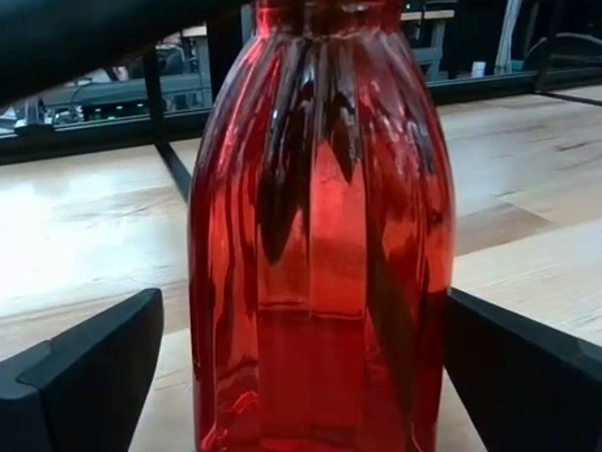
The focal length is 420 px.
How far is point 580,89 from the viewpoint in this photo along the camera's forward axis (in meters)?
0.462

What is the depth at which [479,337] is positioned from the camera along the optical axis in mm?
89

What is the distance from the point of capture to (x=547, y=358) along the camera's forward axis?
0.237 ft

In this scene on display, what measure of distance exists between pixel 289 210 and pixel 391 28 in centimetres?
3.7

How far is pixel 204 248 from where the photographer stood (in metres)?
0.080

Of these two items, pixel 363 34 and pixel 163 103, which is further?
pixel 163 103

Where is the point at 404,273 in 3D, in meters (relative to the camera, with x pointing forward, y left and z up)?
(0.080, -0.019, -0.009)

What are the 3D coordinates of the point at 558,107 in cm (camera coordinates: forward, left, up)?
(40.0, -22.9, 10.6)

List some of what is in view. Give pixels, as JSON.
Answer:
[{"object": "red ribbed glass vase", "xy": [317, 229]}]

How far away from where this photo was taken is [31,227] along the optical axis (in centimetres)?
19.7

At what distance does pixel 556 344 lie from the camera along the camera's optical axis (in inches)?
3.00

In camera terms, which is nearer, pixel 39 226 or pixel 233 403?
pixel 233 403

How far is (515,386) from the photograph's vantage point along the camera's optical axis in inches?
3.14

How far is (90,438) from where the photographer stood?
0.067 metres

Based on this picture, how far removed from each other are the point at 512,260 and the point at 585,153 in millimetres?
161

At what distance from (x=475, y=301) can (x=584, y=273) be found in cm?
9.4

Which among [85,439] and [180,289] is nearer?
[85,439]
